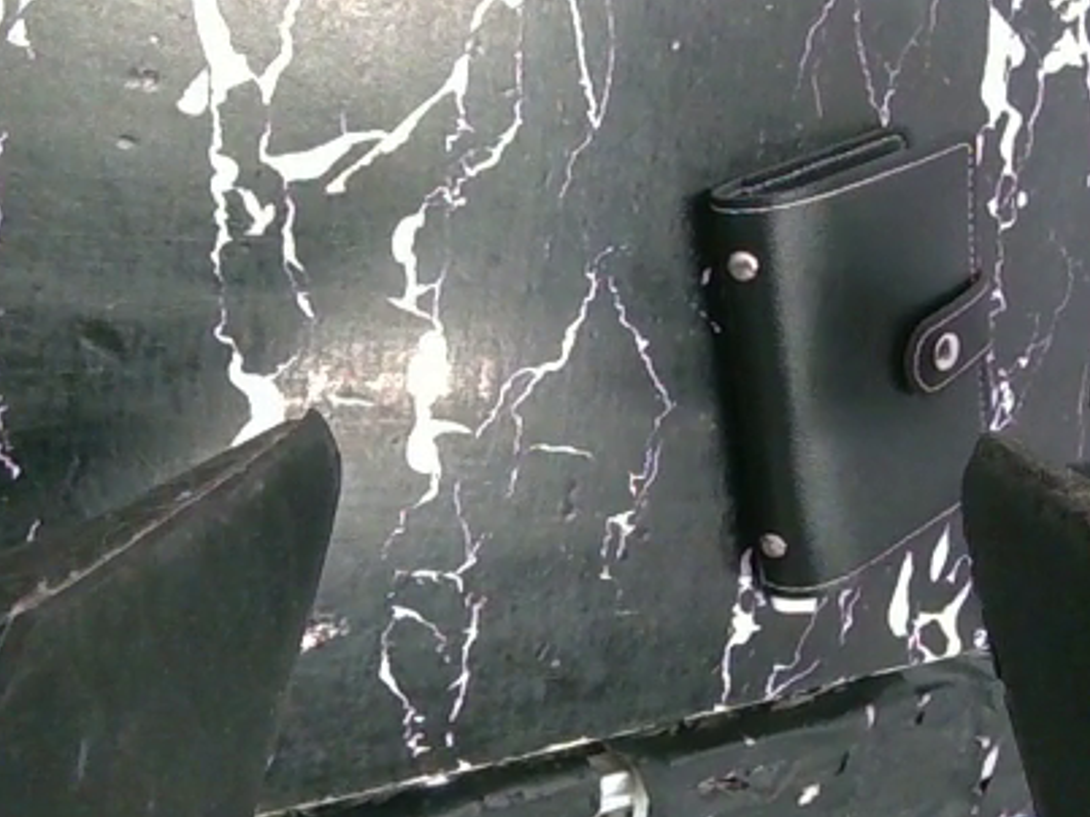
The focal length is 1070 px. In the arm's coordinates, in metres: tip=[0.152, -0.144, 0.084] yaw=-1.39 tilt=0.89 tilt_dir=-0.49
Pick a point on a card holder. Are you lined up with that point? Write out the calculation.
Card holder: pixel (842, 252)
Where the gripper would land if it went straight down: (420, 346)
Offset right in the image ≈ 0.095 m
Offset up in the image ≈ 0.012 m
Image right, in the arm's axes = (cos(yaw), sin(yaw)) = (cos(-1.39), sin(-1.39)) = (0.180, -0.984)
Image up, in the arm's axes = (-sin(yaw), cos(yaw)) = (0.984, 0.180)
Move = offset right × image right + offset up × image up = 0.095 × (0.180, -0.984) + 0.012 × (0.984, 0.180) = (0.029, -0.091) m
Goal = tip + move = (0.152, -0.144) + (0.029, -0.091) = (0.181, -0.235) m
Length of the move = √(0.029² + (-0.091)²) = 0.096 m
Lined up (within 0.02 m)? 0.096 ≥ 0.02, so no
